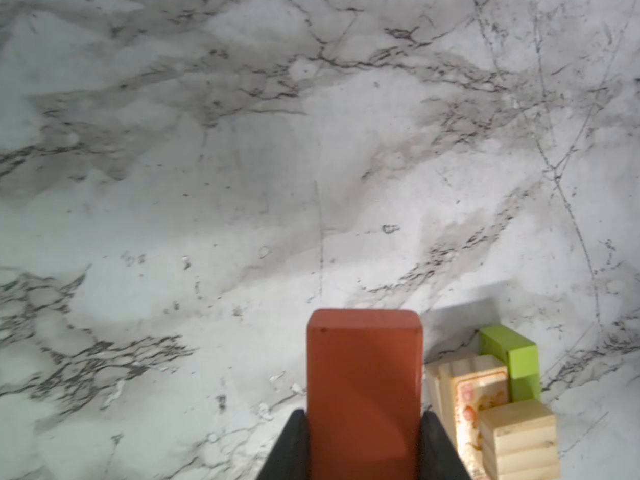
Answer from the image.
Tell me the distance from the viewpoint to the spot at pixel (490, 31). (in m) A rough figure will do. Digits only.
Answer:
0.17
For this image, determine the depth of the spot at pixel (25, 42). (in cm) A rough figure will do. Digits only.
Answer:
16
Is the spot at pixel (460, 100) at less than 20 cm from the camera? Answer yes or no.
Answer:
yes
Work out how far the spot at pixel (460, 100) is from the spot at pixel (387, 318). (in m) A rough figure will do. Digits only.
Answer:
0.13
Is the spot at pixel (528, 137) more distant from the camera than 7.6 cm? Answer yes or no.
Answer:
yes
